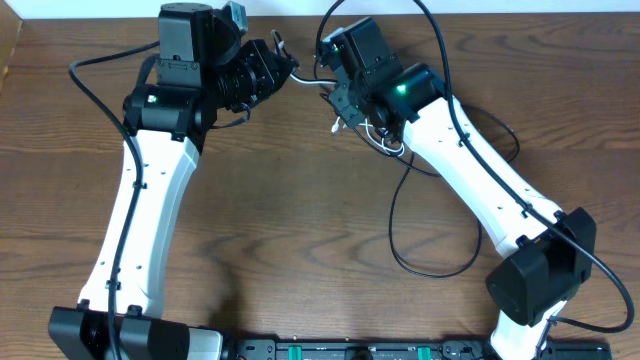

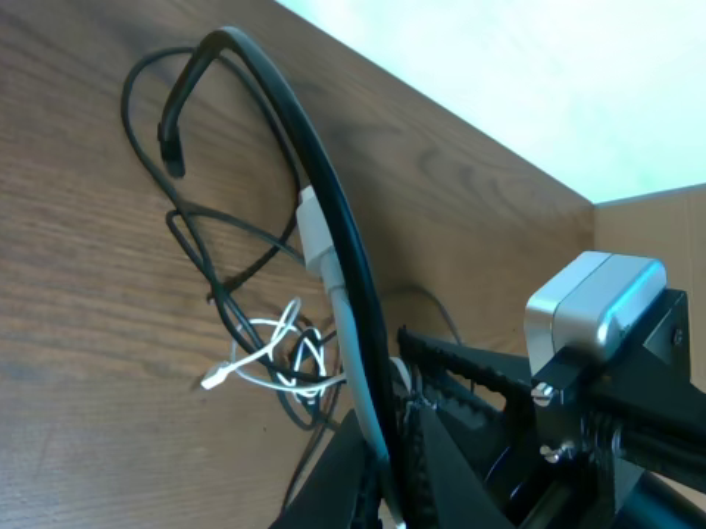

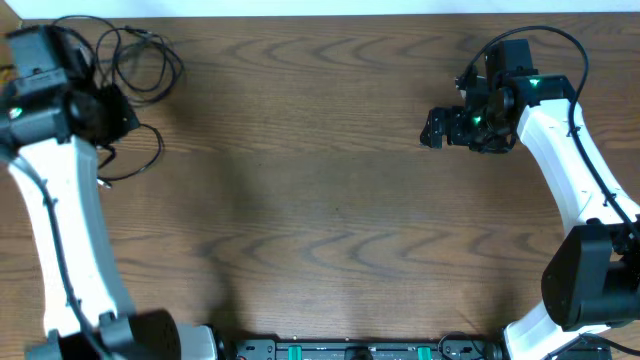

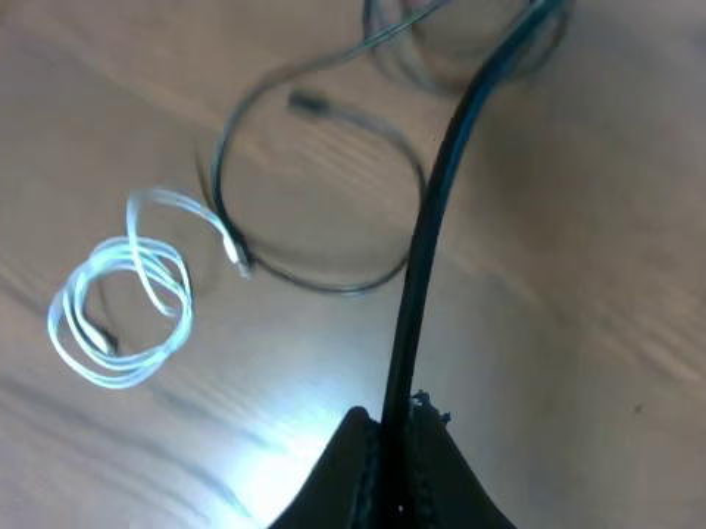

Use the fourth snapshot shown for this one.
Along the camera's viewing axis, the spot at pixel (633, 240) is 35 cm out.
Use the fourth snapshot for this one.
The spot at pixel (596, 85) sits 36 cm from the camera.
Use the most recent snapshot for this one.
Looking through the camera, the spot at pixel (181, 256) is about 38 cm away.
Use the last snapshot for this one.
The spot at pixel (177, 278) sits 38 cm from the camera.
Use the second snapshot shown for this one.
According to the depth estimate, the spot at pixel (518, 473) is 15 cm from the camera.
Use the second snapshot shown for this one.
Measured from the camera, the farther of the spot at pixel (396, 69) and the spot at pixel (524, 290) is the spot at pixel (524, 290).
